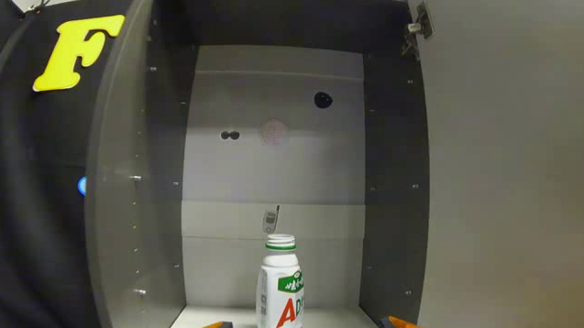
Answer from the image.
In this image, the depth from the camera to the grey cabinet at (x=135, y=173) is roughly 334 millimeters.
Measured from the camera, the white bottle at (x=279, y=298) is 341 millimeters away.
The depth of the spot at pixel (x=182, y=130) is 533 millimeters.
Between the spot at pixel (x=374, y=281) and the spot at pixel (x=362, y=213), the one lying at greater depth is the spot at pixel (x=362, y=213).
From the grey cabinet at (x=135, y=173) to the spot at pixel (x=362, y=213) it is 425 millimeters.
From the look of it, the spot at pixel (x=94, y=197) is 240 millimeters from the camera.
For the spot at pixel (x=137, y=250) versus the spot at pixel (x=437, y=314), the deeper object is the spot at pixel (x=137, y=250).
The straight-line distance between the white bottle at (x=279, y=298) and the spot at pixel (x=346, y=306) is 277 millimeters.
